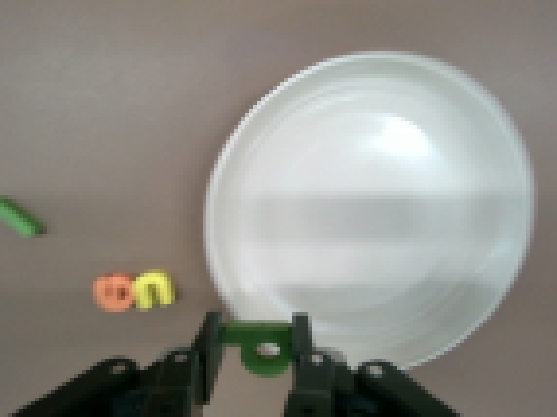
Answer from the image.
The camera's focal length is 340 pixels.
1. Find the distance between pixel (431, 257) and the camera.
9.1 inches
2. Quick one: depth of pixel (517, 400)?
10.2 inches
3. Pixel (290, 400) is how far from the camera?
3.5 inches
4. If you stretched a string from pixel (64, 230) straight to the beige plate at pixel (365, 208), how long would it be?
7.8 inches
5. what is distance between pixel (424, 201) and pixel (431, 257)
1.6 inches
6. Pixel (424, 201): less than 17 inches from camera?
Yes
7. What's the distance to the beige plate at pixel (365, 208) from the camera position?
8.7 inches
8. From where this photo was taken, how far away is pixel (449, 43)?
8.3 inches
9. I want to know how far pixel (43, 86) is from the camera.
8.0 inches
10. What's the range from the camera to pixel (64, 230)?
8.7 inches
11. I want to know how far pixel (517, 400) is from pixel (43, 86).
15.8 inches
